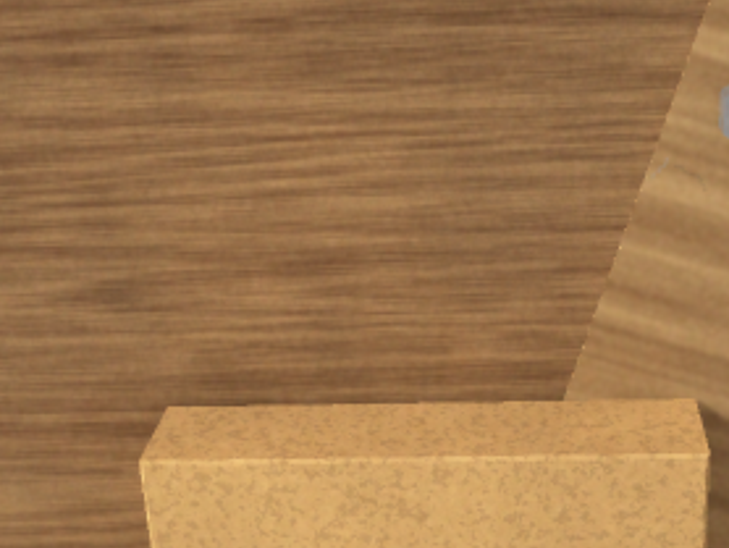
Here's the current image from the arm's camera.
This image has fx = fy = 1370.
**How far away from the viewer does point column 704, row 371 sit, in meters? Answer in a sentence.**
Along the camera's viewing axis, point column 704, row 371 is 0.289 meters out.

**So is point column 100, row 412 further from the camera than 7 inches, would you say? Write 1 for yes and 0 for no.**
1

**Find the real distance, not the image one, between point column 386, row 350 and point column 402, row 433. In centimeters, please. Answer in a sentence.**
From point column 386, row 350 to point column 402, row 433 it is 2.1 centimeters.

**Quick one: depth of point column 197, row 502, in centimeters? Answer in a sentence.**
The camera is separated from point column 197, row 502 by 28.2 centimeters.

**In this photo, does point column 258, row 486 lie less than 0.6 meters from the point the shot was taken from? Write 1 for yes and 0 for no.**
1

